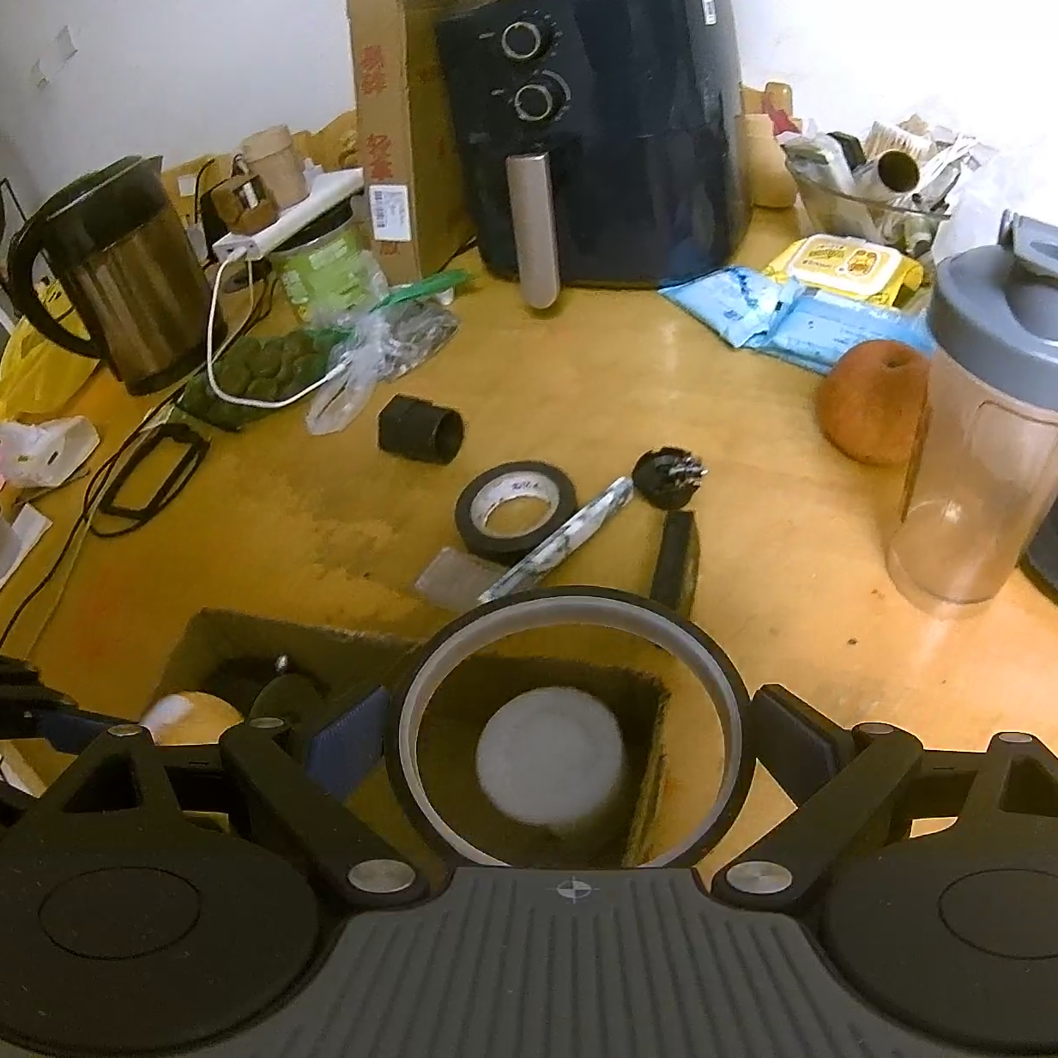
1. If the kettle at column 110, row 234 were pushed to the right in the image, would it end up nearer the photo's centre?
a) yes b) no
a
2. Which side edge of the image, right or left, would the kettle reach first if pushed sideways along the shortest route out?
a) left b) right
a
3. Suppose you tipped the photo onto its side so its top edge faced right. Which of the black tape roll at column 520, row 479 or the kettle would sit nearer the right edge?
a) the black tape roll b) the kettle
b
